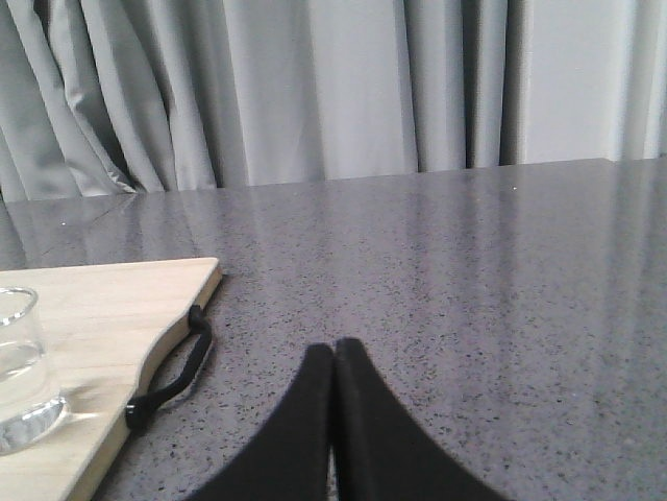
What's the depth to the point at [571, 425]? I'd say 9.3 inches.
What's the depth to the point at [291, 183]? I'd say 29.5 inches.
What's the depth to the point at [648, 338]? I'd say 11.7 inches.
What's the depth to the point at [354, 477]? I'd say 2.6 inches.
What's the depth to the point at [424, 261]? I'd say 17.0 inches.
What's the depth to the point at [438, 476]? I'd say 2.6 inches.
